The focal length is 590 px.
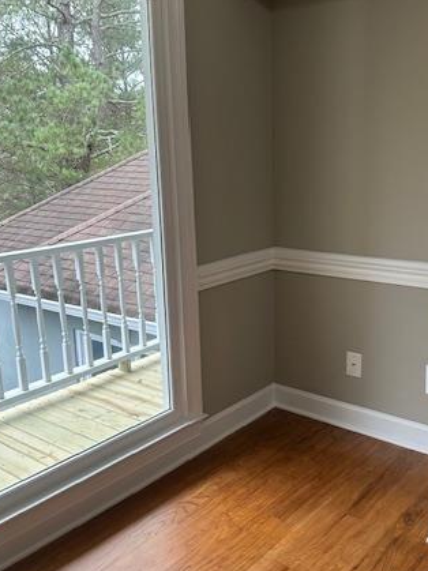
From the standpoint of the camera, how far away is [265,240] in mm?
2925

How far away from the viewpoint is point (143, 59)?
90.5 inches

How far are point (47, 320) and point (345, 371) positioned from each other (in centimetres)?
159

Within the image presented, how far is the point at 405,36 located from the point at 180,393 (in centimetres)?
176

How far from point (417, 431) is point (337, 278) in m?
0.78

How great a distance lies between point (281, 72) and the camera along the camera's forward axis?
9.04 ft

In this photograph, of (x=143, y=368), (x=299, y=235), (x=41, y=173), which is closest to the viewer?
(x=41, y=173)

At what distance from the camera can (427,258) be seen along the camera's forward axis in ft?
8.05

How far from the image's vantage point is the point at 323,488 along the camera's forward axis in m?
2.40

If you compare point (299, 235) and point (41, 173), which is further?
point (299, 235)

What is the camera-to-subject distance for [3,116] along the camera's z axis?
2209 mm

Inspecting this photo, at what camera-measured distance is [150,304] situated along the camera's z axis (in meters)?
3.49

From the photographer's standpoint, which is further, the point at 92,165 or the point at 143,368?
the point at 143,368

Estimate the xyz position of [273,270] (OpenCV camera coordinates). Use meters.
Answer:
(0.30, -0.08, 3.00)

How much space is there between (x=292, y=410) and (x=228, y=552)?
1113 mm

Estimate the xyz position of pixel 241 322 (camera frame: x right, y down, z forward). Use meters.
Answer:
(0.14, 0.18, 2.88)

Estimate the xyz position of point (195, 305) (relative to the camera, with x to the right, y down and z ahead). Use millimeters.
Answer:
(-79, 89, 2606)

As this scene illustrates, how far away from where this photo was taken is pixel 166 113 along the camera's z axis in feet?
7.64

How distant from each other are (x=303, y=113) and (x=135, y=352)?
166 centimetres

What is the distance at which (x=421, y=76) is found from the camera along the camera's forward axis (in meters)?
2.33

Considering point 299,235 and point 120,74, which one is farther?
point 299,235

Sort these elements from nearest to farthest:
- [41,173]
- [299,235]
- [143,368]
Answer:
[41,173] → [299,235] → [143,368]

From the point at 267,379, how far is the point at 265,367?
8cm
